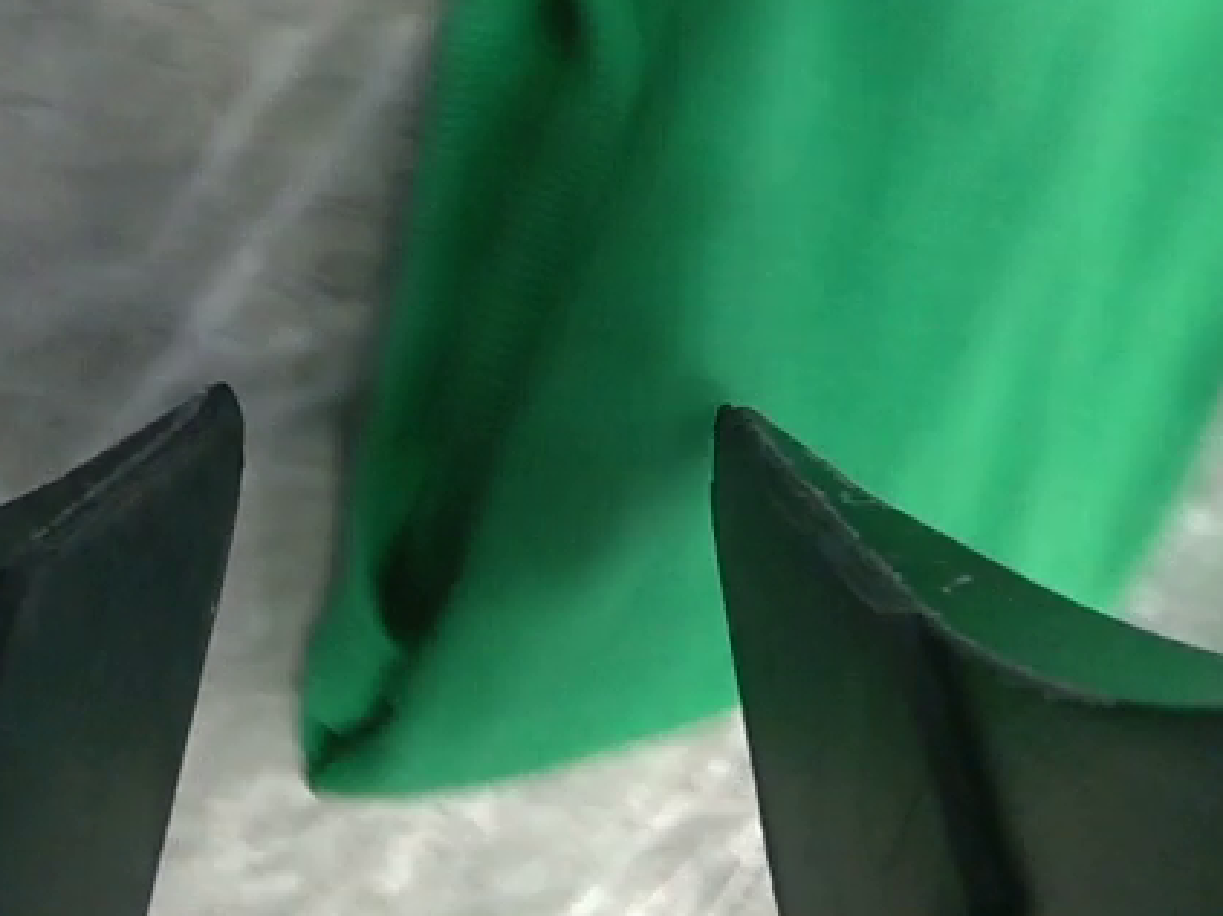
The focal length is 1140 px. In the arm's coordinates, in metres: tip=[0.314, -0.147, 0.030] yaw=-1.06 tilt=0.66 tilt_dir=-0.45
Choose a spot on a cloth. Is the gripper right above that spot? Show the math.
Cloth: pixel (900, 226)
Spot straight below the gripper: (474, 425)
Error right in the picture ≈ 0.061 m
Error up in the picture ≈ 0.019 m
Picture right, in the arm's axes = (cos(yaw), sin(yaw)) = (cos(-1.06), sin(-1.06)) = (0.489, -0.872)
Picture up, in the arm's axes = (-sin(yaw), cos(yaw)) = (0.872, 0.489)
Move = error right · picture right + error up · picture up = 0.061 · (0.489, -0.872) + 0.019 · (0.872, 0.489) = (0.046, -0.044) m
Target = tip + move = (0.314, -0.147) + (0.046, -0.044) = (0.360, -0.191) m
Distance to move = √(0.046² + (-0.044)²) = 0.064 m
Lined up (within 0.02 m)? 0.064 ≥ 0.02, so no
